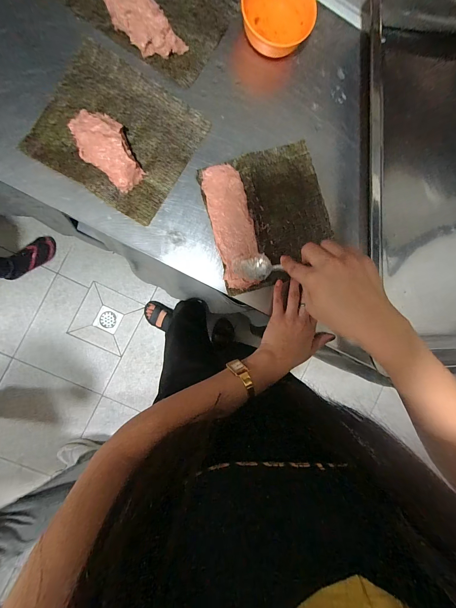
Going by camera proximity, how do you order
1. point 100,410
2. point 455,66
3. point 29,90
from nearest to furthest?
point 29,90 → point 455,66 → point 100,410

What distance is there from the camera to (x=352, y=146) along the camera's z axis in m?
0.44

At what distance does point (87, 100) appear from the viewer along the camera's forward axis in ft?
1.26

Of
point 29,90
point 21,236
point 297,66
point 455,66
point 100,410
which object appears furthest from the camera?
point 100,410

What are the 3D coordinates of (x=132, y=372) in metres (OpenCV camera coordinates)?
(-0.432, 0.309, 1.225)

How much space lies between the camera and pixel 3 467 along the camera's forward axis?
118.6cm

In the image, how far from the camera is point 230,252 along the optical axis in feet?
1.35

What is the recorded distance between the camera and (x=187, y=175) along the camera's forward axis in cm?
40.8

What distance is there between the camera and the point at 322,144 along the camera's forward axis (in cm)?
43.7

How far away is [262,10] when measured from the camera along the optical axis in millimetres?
395

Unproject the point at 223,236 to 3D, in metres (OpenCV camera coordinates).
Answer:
(-0.006, -0.101, 0.408)

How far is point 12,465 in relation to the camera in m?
1.19

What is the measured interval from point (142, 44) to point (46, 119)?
173 mm

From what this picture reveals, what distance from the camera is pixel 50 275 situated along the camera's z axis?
1159mm

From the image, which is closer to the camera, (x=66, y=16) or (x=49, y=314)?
(x=66, y=16)

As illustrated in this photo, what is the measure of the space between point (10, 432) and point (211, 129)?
4.807 ft

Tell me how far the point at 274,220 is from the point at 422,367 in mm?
280

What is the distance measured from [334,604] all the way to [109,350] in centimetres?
123.7

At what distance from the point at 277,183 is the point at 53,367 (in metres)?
1.23

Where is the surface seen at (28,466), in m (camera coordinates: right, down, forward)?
(-0.883, 0.718, 1.193)

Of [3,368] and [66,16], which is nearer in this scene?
[66,16]

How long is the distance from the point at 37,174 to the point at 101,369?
101.3 centimetres
